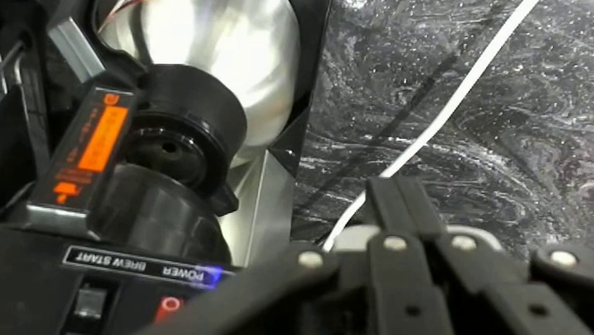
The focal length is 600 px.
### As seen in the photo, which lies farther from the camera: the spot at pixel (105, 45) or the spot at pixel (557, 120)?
The spot at pixel (557, 120)

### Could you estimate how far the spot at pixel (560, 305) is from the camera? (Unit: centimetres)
10.0 cm

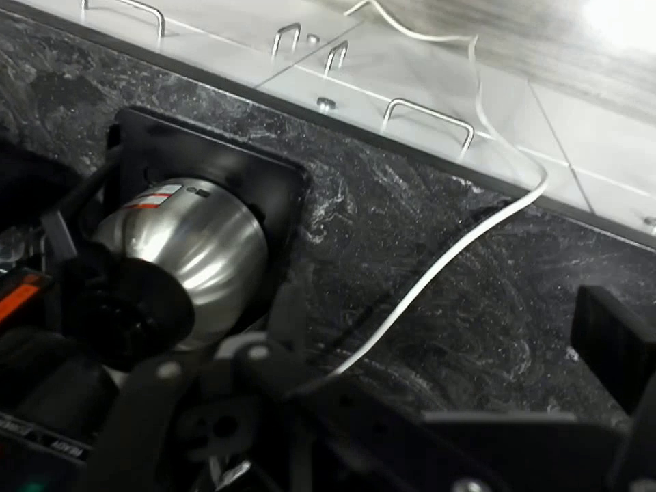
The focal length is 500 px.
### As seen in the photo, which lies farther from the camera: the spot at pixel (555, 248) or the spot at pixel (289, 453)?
The spot at pixel (555, 248)

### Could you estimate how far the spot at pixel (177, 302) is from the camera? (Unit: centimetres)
46.3 cm

